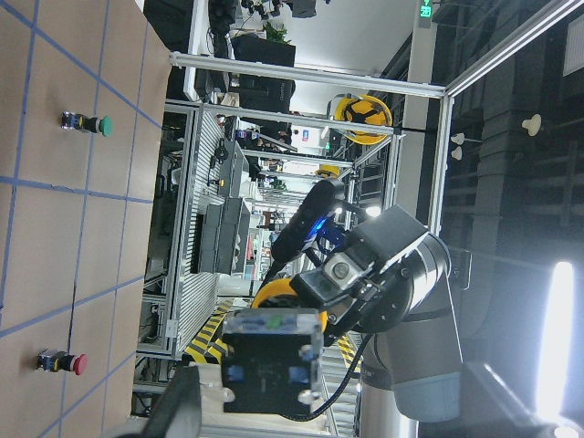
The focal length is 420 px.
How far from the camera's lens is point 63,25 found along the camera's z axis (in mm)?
741

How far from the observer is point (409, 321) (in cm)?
45.4

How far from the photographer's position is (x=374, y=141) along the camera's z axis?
2263 mm

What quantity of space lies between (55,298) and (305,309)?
72.8cm

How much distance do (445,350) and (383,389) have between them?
13.1 cm

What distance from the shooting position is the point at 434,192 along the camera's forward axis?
5.014 feet

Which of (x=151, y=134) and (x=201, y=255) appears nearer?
(x=151, y=134)

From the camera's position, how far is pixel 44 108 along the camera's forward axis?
71.3 centimetres

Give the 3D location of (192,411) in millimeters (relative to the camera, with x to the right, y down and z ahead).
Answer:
(-32, 61, 134)

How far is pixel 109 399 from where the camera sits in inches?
46.84

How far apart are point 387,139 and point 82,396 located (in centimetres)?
181.7

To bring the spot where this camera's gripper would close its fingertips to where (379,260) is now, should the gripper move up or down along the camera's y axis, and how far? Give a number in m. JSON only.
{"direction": "up", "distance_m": 0.025}

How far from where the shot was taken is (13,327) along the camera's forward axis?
27.47 inches

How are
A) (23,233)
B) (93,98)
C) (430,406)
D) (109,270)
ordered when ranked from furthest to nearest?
1. (109,270)
2. (93,98)
3. (23,233)
4. (430,406)

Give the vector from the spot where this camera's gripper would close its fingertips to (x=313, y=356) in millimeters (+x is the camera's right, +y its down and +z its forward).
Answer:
(-1, 26, 101)

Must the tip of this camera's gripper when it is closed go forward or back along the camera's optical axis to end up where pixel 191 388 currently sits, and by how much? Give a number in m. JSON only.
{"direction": "back", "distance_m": 0.027}

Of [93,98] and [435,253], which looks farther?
[93,98]

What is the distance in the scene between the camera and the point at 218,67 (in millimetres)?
1379

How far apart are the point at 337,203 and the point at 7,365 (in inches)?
26.72

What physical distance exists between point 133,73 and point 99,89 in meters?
0.207

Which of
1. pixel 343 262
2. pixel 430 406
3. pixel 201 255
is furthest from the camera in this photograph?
pixel 201 255

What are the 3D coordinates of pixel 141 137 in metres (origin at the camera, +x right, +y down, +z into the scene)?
(-0.435, -0.238, 1.207)

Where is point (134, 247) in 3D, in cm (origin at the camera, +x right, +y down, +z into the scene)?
(-47.4, 8.0, 125.4)

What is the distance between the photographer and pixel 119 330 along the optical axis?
47.52 inches

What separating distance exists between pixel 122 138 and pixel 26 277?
45.9 cm

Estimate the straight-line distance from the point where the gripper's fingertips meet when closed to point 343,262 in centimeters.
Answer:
16.9

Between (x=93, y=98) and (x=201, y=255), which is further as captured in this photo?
(x=201, y=255)
